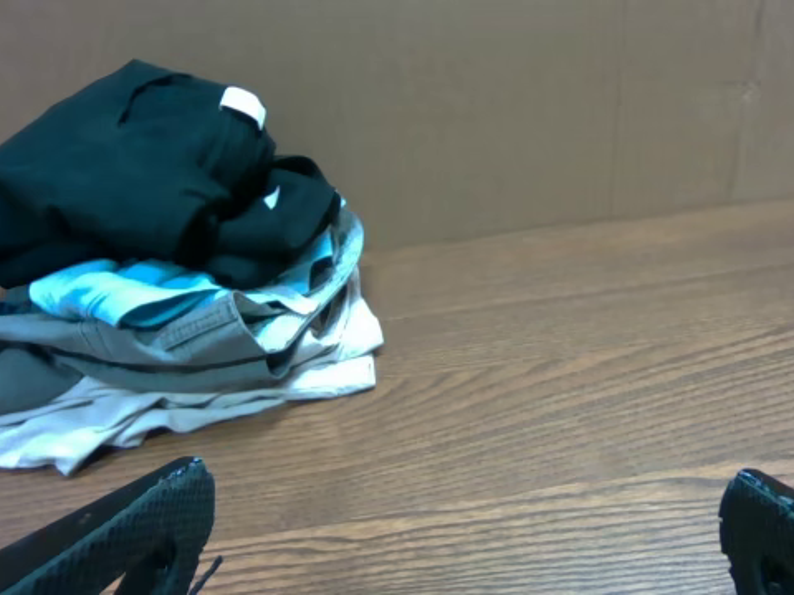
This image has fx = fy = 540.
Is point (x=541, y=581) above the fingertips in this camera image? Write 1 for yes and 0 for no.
0.
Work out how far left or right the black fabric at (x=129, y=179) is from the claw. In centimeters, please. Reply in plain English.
About 20.8 centimetres left, I think.
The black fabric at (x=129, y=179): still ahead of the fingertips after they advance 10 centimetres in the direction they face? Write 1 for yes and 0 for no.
1
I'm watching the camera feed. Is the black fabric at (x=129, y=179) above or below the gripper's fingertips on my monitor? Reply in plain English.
The black fabric at (x=129, y=179) appears above the gripper's fingertips in the picture.
